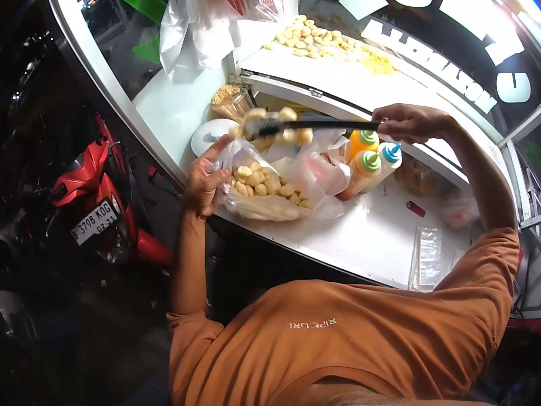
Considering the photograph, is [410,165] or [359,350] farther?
[410,165]

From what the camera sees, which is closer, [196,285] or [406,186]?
[196,285]

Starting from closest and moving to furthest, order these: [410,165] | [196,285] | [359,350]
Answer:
[359,350] < [196,285] < [410,165]

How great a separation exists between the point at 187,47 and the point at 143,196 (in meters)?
1.506

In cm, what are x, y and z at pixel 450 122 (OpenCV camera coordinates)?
(25.9, -11.8, 19.8)

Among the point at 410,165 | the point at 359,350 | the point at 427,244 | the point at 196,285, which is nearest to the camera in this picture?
the point at 359,350

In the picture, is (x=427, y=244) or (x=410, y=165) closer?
(x=427, y=244)

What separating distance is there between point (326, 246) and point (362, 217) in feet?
0.468

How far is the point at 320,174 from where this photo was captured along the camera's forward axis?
0.453 m

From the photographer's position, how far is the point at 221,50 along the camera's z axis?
0.335m

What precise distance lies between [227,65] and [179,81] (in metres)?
0.170

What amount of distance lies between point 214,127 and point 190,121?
0.193 ft

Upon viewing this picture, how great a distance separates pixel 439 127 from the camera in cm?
21.4

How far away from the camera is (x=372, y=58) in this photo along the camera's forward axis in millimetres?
590

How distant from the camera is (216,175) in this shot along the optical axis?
1.030ft

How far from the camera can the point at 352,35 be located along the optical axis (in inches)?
24.51

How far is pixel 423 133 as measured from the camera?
0.769ft

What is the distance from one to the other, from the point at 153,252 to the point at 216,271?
26.05 inches

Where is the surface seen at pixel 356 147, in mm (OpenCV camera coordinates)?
(189, -123, 422)

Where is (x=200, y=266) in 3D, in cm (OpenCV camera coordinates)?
(-13.0, 11.7, 35.8)

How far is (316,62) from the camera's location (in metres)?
0.514

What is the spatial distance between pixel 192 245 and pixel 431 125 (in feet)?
1.403

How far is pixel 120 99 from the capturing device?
0.628 ft
